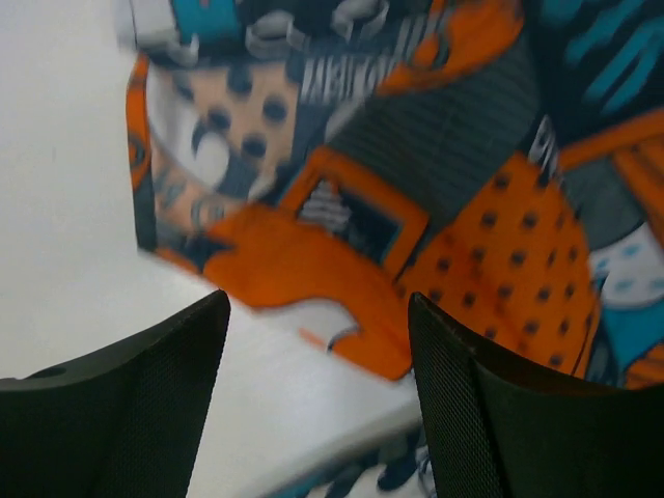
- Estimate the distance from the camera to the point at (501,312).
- 22.0 cm
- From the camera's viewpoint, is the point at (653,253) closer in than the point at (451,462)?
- No
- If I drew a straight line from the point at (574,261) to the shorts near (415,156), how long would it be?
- 10.1 cm
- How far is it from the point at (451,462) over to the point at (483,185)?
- 14.8 cm
